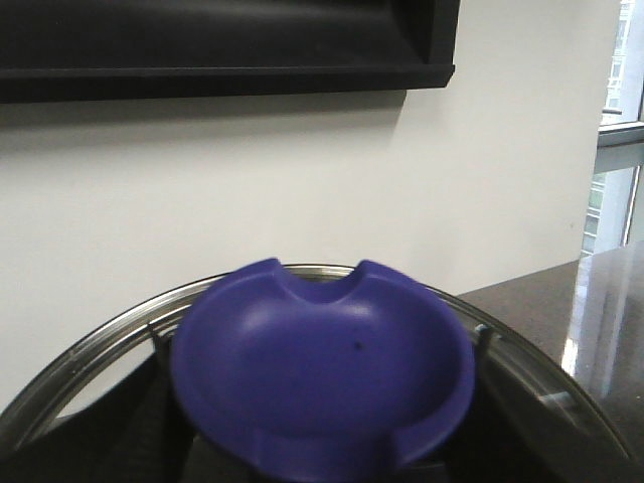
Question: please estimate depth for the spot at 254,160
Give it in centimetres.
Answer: 51.2 centimetres or so.

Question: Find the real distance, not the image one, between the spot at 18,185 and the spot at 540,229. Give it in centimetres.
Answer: I'd say 68.7 centimetres.

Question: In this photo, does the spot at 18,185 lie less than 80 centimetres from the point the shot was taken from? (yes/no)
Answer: Yes

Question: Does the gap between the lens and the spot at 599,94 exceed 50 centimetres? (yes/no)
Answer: Yes

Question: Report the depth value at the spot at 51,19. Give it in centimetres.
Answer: About 36.0 centimetres.

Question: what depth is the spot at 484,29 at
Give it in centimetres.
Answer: About 60.2 centimetres.

